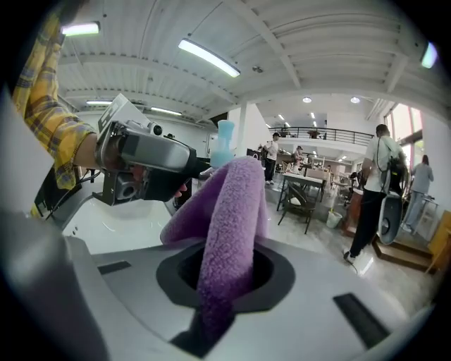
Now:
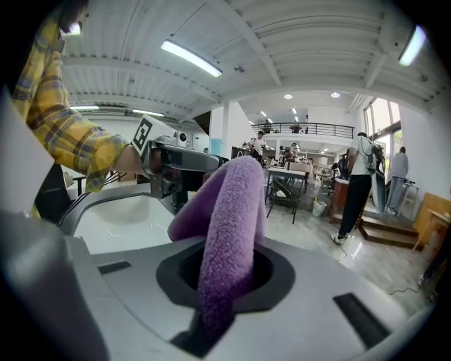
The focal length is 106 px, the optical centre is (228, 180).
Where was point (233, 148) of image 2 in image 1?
[248, 150]
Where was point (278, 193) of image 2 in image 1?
[293, 200]
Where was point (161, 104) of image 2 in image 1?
[179, 103]
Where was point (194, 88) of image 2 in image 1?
[212, 88]
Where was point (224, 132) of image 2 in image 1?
[240, 134]
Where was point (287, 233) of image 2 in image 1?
[297, 243]
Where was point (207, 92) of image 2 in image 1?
[225, 92]
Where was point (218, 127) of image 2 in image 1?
[234, 129]
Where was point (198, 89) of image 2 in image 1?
[216, 89]
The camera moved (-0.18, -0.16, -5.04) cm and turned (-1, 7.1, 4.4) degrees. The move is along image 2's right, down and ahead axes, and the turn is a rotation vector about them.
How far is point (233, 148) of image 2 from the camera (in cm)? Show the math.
In image 1: (248, 150)
Lens distortion: small
Without the rotation = (248, 150) rotated by (1, -7.1, -4.4) degrees = (232, 147)
Parallax in x = 232 − 233 = -1 px, too small to triangulate
Depth by eye ≈ 315.9 cm
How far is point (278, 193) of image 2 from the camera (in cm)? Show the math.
In image 1: (293, 200)
Lens distortion: too large to triangulate
Depth by eye ≈ 164.9 cm
